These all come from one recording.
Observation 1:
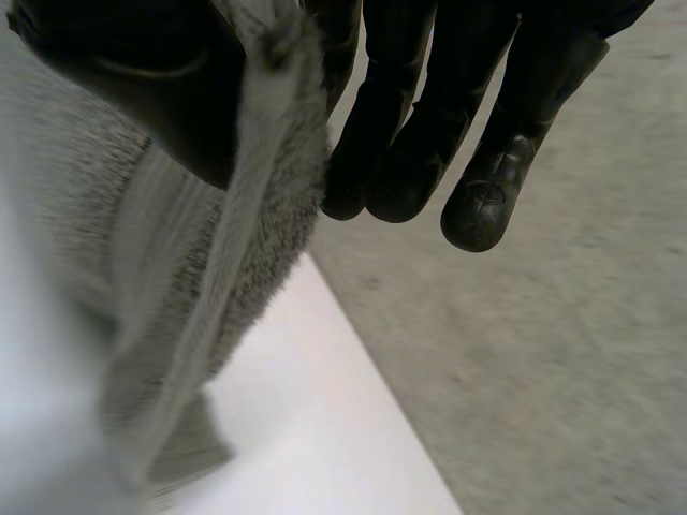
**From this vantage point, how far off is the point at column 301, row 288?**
about 0.663 metres

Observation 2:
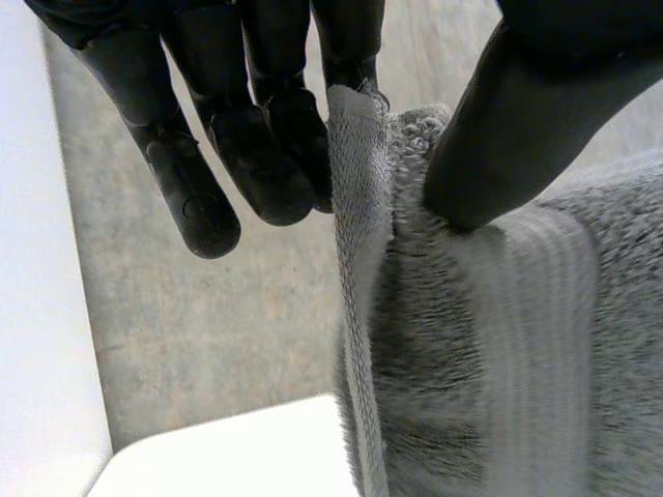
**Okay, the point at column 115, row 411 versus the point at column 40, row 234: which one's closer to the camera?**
the point at column 40, row 234

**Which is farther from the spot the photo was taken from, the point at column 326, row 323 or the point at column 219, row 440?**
the point at column 326, row 323

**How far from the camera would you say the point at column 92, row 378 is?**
about 0.551 metres

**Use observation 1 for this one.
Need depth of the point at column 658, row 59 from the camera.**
about 0.538 metres

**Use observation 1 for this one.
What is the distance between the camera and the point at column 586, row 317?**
about 0.577 metres

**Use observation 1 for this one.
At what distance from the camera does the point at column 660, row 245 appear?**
about 0.540 metres

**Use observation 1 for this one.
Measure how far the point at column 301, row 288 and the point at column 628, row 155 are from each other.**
about 0.491 metres

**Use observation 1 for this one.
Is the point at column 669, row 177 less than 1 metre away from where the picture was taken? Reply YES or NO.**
YES

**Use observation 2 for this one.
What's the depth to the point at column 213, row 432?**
about 0.568 metres

